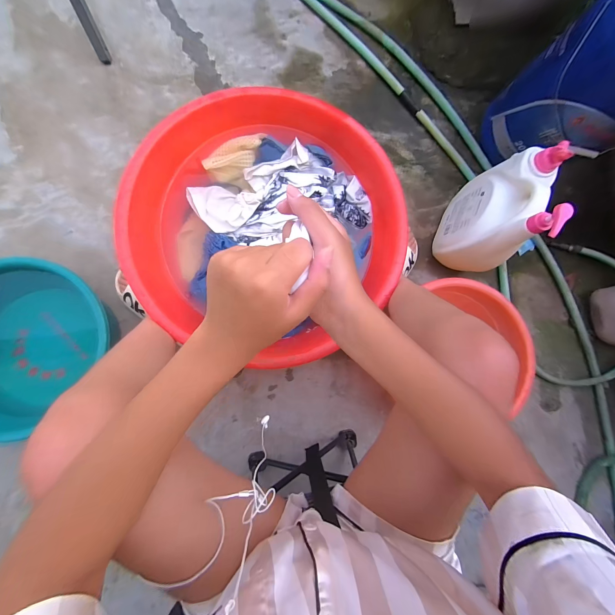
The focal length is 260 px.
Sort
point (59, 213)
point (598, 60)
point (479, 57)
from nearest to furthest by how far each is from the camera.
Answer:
point (598, 60) < point (59, 213) < point (479, 57)

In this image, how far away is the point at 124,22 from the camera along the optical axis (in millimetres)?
725

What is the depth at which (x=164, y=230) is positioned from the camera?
58.6cm

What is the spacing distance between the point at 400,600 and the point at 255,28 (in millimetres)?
1188

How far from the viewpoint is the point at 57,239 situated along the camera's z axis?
65.5cm

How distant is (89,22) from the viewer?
64.6 centimetres

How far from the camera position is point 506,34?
700 millimetres

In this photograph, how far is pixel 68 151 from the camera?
0.685 metres

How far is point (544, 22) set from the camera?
647 millimetres

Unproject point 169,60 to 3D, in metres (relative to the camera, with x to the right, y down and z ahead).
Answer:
(-0.382, -0.685, 0.724)

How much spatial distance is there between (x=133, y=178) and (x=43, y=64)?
0.585m

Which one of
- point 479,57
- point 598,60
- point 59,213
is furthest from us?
point 479,57

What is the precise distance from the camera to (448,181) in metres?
0.778

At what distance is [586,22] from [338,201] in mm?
573

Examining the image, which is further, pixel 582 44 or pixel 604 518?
pixel 604 518

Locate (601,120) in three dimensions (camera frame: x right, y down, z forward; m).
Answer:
(0.613, -0.389, 0.544)

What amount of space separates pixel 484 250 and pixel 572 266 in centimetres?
44.9

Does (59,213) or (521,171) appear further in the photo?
(59,213)

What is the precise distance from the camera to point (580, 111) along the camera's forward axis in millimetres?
550

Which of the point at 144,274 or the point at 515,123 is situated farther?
the point at 515,123

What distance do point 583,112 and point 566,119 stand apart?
32mm

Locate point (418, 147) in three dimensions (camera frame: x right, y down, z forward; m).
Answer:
(0.330, -0.475, 0.775)

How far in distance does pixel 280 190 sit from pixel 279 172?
46 millimetres
